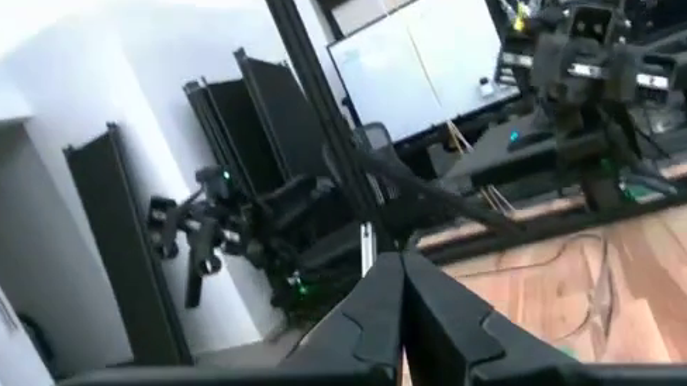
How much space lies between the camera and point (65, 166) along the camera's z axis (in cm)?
319.4

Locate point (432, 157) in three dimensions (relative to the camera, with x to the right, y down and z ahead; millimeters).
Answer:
(708, -282, 3583)

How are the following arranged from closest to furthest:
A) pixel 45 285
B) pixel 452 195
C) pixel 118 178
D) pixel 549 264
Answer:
pixel 549 264
pixel 452 195
pixel 118 178
pixel 45 285

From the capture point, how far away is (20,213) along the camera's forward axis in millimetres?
3466

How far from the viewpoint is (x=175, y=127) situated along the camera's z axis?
288.7 centimetres

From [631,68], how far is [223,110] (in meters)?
2.649

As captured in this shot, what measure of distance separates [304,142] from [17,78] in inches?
78.25

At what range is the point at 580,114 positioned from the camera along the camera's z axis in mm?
618

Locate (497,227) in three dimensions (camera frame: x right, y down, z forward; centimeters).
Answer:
(24.6, 5.5, 71.8)

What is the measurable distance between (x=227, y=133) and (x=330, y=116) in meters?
2.227

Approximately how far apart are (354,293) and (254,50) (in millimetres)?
3676

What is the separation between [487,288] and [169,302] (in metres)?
2.897

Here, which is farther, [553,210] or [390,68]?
[390,68]

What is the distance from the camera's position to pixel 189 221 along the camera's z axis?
0.865 meters

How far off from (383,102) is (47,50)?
2363 millimetres

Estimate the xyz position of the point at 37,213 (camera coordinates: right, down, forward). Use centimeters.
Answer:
(-223.8, 15.0, 341.4)

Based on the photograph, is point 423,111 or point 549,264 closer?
point 549,264

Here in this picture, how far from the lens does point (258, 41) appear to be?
3.592 metres

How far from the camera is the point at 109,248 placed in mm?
3114

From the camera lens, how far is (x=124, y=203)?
2948mm

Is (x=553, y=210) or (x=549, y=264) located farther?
(x=553, y=210)

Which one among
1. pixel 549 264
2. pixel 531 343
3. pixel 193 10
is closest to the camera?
pixel 531 343

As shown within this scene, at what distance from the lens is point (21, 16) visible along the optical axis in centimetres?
301.9
